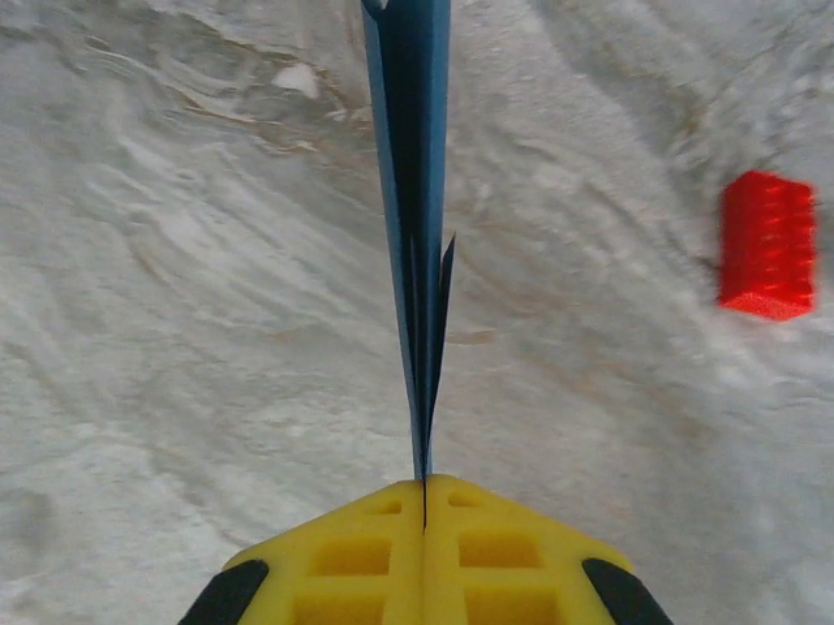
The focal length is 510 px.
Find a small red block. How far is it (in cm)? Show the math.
Location: (769, 246)
Edge pixels: (766, 172), (766, 318)
Size in pixels = 318 - 172 = 146 px
True size ≈ 6.7 cm
Depth = focal length · true size / size in pixels = 510 · 6.7 / 146 = 23.4 cm
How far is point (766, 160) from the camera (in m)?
0.261
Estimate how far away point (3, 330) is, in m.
0.196
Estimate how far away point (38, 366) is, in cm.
19.4
